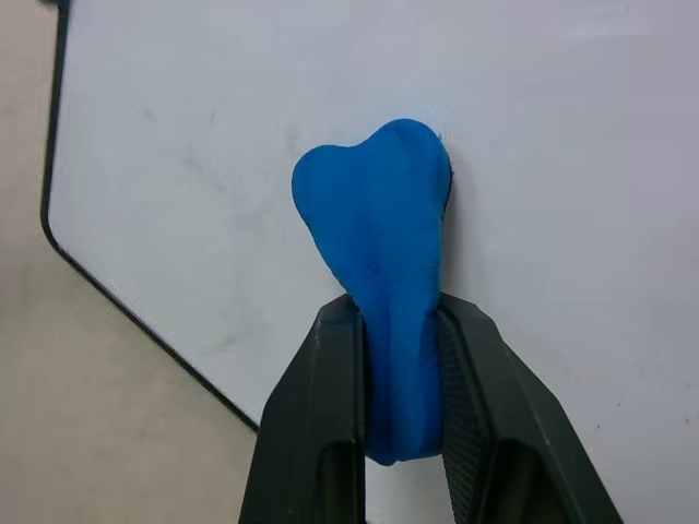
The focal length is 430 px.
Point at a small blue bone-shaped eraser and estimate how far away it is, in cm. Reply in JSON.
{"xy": [369, 199], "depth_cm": 9.3}
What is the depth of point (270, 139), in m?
0.124
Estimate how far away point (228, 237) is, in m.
0.134
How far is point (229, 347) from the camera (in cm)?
14.3
